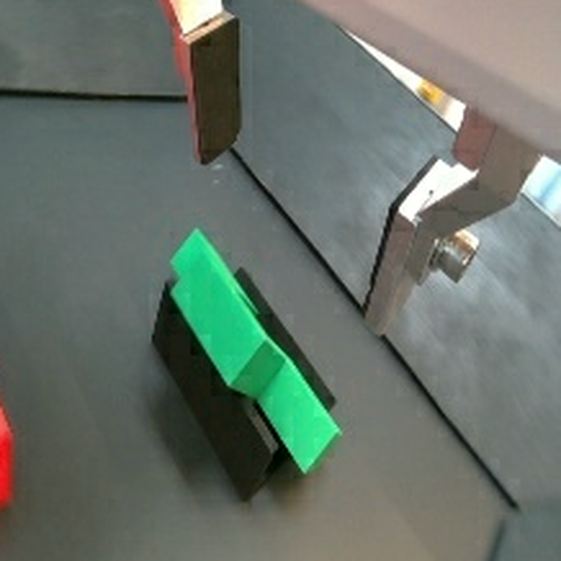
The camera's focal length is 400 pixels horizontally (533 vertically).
Q: The spot at pixel (212, 395) is how far from the camera? Roughly is fine. Answer in a sentence.
A: Along the camera's viewing axis, the spot at pixel (212, 395) is 273 mm out.
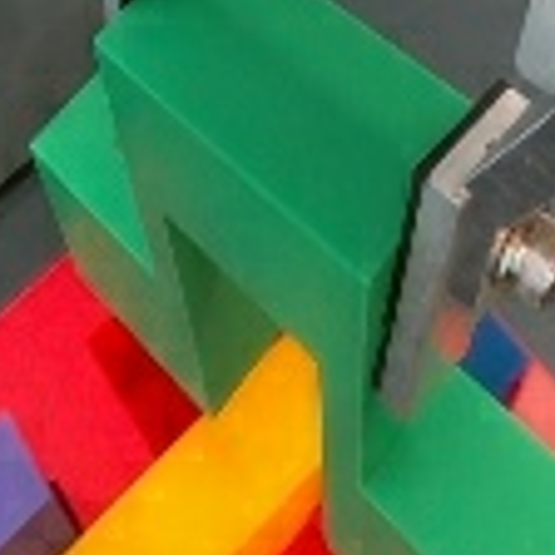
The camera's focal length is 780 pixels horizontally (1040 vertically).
Q: The spot at pixel (483, 498) is how far from the camera? Roughly is fine. Answer in a sentence.
A: Along the camera's viewing axis, the spot at pixel (483, 498) is 164 mm out.
